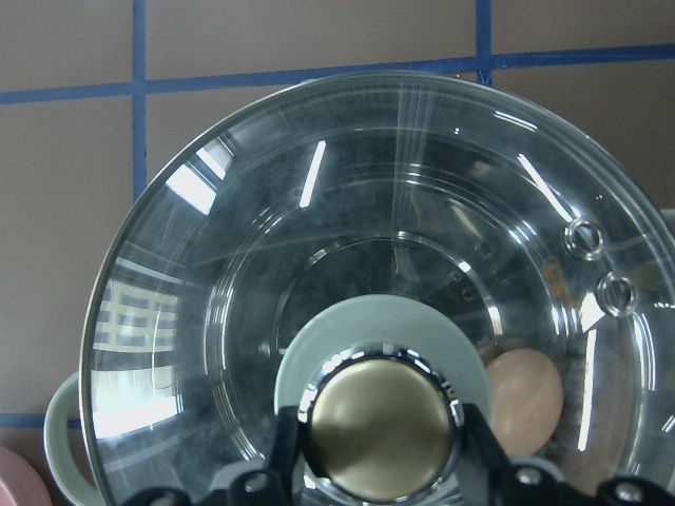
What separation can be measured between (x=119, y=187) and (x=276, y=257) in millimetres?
156

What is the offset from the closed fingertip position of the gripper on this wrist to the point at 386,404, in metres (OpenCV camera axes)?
(0.002, -0.015, -0.018)

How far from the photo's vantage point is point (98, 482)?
197 millimetres

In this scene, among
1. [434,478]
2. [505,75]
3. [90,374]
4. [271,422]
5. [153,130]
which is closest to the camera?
[434,478]

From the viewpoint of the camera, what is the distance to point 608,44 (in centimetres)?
31.5

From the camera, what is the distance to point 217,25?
0.34 meters

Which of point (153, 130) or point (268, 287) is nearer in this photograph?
point (268, 287)

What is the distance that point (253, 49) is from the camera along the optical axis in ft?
1.12

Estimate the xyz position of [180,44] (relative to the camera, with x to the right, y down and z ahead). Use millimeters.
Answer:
(-116, -147, 348)

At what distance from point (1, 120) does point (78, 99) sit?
0.207 ft

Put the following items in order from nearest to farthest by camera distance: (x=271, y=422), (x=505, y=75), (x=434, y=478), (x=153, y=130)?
1. (x=434, y=478)
2. (x=271, y=422)
3. (x=505, y=75)
4. (x=153, y=130)

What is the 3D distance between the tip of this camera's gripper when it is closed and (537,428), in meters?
0.12

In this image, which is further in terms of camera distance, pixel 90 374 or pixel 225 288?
pixel 225 288

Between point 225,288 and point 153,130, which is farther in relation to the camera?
point 153,130

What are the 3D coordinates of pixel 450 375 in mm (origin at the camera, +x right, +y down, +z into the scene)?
(36, 42, 164)

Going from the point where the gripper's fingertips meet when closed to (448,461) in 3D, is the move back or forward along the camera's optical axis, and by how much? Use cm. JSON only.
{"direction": "back", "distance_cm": 2.0}

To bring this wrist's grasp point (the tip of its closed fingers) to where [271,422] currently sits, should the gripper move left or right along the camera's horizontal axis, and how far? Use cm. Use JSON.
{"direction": "left", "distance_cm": 4.8}

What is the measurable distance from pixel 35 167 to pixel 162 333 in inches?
8.39

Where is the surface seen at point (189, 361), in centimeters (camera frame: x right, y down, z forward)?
(-7.7, 5.5, 24.2)

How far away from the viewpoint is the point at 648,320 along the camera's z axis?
193 millimetres

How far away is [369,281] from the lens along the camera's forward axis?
282 millimetres

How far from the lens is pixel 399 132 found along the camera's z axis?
0.728 feet

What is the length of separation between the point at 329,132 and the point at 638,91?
221mm

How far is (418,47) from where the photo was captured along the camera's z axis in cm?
32.9

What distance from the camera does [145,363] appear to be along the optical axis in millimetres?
223

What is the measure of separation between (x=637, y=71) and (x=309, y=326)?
28.5 cm

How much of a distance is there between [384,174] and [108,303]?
0.457 feet
